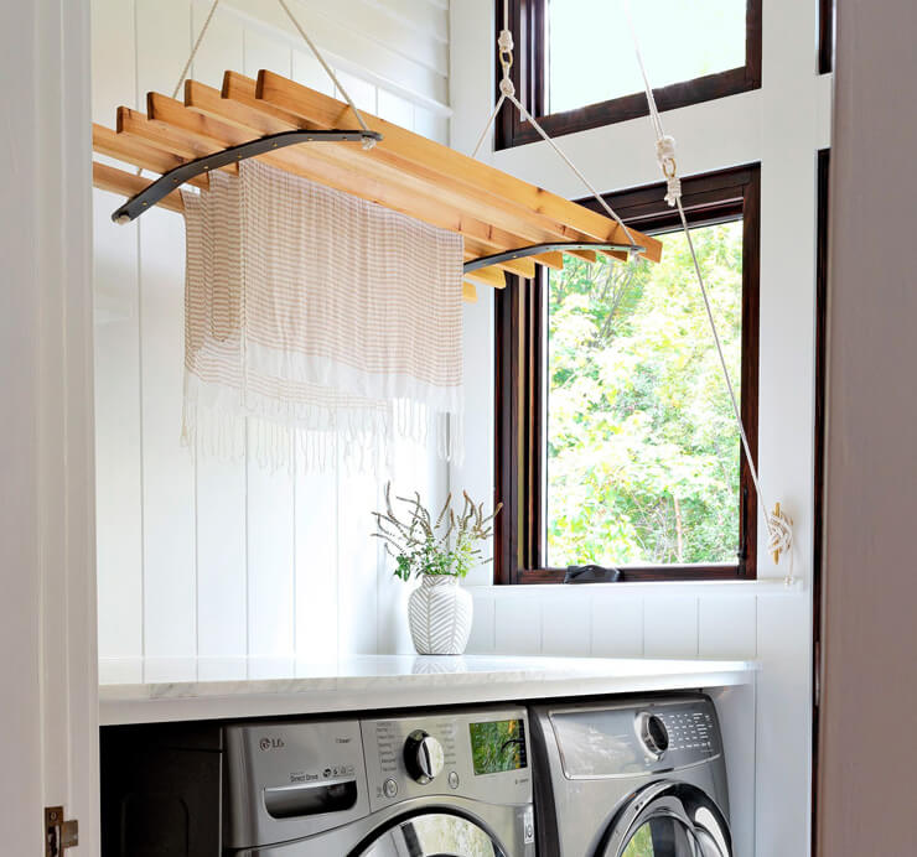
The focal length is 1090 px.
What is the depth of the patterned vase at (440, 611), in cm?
276.0
